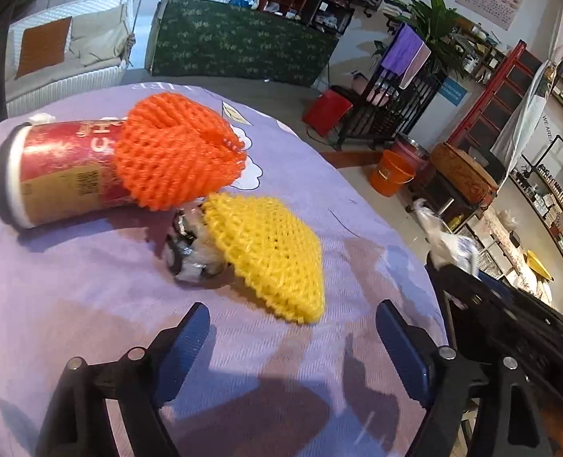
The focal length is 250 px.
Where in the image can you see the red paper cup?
(54, 171)

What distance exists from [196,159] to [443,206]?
1924 millimetres

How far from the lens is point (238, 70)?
1951 millimetres

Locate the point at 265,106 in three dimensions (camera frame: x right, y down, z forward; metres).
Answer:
(-0.129, -0.923, 1.690)

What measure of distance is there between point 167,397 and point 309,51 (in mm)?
2904

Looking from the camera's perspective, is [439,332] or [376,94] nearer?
[439,332]

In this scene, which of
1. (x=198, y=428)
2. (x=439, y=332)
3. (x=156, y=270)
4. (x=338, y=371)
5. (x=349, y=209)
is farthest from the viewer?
(x=349, y=209)

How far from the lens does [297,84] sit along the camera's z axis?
2.439 m

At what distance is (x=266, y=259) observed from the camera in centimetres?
13.5

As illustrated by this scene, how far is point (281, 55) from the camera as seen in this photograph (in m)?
2.042

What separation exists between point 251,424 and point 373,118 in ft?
6.206

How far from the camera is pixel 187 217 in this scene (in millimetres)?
140

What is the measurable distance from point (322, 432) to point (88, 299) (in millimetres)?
168

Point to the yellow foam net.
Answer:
(266, 250)

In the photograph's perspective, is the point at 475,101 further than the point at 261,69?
No

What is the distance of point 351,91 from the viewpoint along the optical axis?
1468 millimetres

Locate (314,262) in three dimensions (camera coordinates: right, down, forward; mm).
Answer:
(22, 23, 161)

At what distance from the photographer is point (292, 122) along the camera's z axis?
1.633 metres

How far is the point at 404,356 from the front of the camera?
0.239 feet
